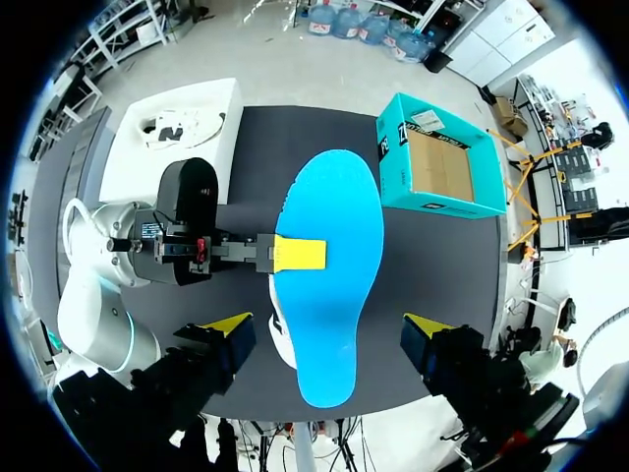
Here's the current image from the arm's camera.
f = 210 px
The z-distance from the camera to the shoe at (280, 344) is 0.437 m.
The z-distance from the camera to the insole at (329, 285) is 0.161 m.
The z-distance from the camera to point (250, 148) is 0.486 m.
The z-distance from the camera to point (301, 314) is 0.161 m.
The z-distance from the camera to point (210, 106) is 0.404 m.
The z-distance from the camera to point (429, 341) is 0.073 m.
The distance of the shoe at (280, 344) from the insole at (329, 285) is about 0.365 m.
